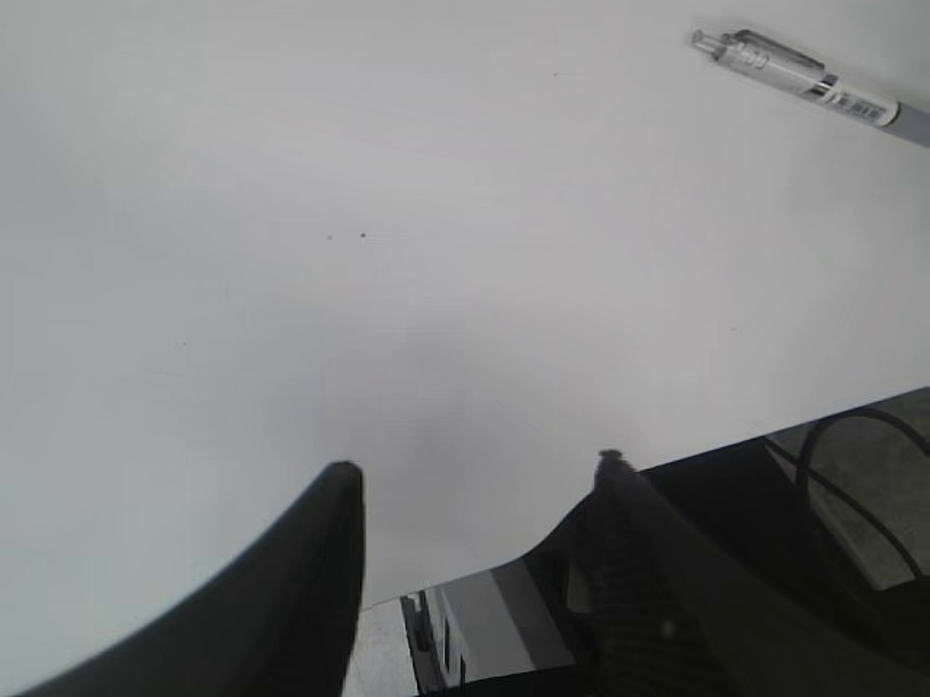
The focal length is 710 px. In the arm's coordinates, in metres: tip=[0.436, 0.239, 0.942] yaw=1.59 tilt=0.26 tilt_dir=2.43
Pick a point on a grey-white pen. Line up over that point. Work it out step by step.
Grey-white pen: at (807, 80)
Going straight down, the gripper lands at: (398, 326)
Offset right in the picture ≈ 0.169 m
Offset up in the picture ≈ 0.100 m
Picture right, in the arm's axes = (cos(yaw), sin(yaw)) = (cos(1.59), sin(1.59)) = (-0.019, 1.000)
Picture up, in the arm's axes = (-sin(yaw), cos(yaw)) = (-1.000, -0.019)
Move = offset right × picture right + offset up × picture up = 0.169 × (-0.019, 1.000) + 0.100 × (-1.000, -0.019) = (-0.103, 0.167) m
Target = tip + move = (0.436, 0.239) + (-0.103, 0.167) = (0.333, 0.406) m
Distance to move = √((-0.103)² + 0.167²) = 0.196 m
Already lined up (within 0.02 m)? 0.196 ≥ 0.02, so no
